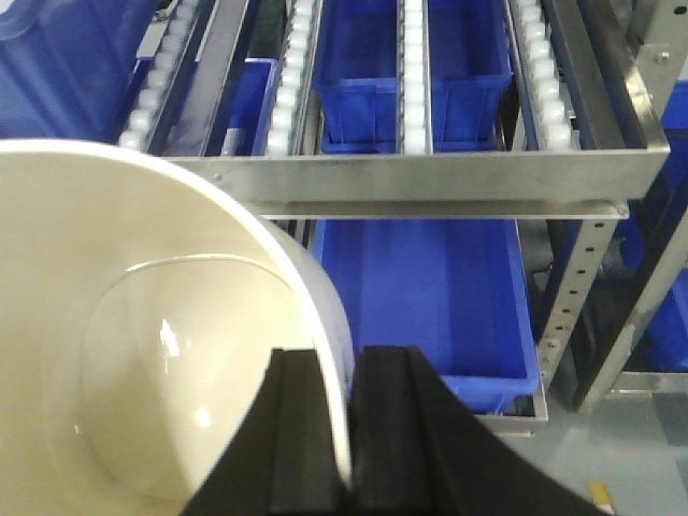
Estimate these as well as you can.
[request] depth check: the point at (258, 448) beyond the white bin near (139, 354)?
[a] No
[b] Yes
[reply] [a] No
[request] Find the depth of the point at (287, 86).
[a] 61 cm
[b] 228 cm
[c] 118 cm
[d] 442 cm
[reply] [a] 61 cm
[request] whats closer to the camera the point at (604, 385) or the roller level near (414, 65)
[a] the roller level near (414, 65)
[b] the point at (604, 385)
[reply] [a] the roller level near (414, 65)
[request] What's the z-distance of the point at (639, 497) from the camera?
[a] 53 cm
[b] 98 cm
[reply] [b] 98 cm
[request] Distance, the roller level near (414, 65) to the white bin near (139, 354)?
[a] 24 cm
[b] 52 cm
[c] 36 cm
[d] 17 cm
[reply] [b] 52 cm
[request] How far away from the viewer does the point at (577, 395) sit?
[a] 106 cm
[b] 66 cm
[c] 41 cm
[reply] [a] 106 cm
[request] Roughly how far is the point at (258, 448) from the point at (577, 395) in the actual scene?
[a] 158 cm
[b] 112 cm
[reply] [b] 112 cm
